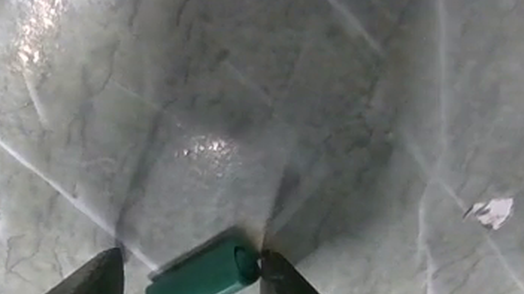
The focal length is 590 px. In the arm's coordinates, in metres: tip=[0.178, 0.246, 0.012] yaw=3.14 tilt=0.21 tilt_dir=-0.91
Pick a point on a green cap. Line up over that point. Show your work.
Green cap: pixel (200, 284)
Going straight down, the gripper lands at: (188, 268)
Offset right in the image: about 0.003 m
Offset up in the image: about -0.001 m
Image right, in the arm's axes = (cos(yaw), sin(yaw)) = (cos(3.14), sin(3.14)) = (-1.000, 0.002)
Image up, in the arm's axes = (-sin(yaw), cos(yaw)) = (-0.002, -1.000)
Move = offset right * image right + offset up * image up = 0.003 * (-1.000, 0.002) + (-0.001) * (-0.002, -1.000) = (-0.003, 0.001) m
New position = tip + move = (0.178, 0.246) + (-0.003, 0.001) = (0.175, 0.247) m
Distance to move = sqrt((-0.003)^2 + 0.001^2) = 0.003 m
Lined up before moving (within 0.02 m)? 0.003 < 0.02, so yes
